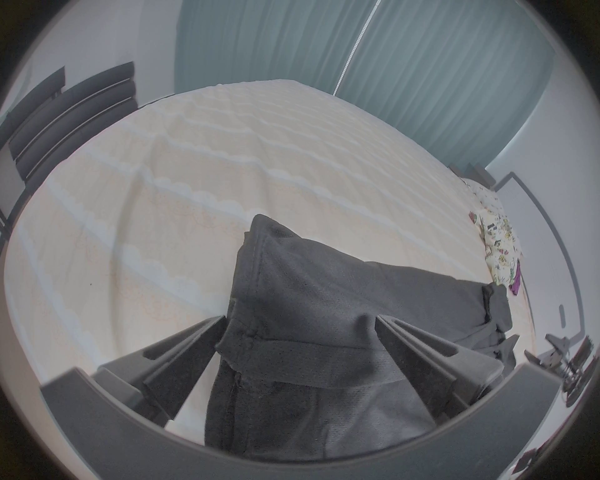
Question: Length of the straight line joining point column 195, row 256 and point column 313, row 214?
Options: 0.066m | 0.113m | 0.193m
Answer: 0.113m

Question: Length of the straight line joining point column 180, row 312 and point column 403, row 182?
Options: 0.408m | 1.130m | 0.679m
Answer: 0.408m

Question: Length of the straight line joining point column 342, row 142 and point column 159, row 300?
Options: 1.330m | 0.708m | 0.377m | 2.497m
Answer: 0.377m

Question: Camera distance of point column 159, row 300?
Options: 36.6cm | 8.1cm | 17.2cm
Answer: 8.1cm

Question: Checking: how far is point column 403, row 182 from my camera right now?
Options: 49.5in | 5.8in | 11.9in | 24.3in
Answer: 11.9in

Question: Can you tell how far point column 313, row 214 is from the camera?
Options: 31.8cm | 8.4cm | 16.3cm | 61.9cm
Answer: 16.3cm

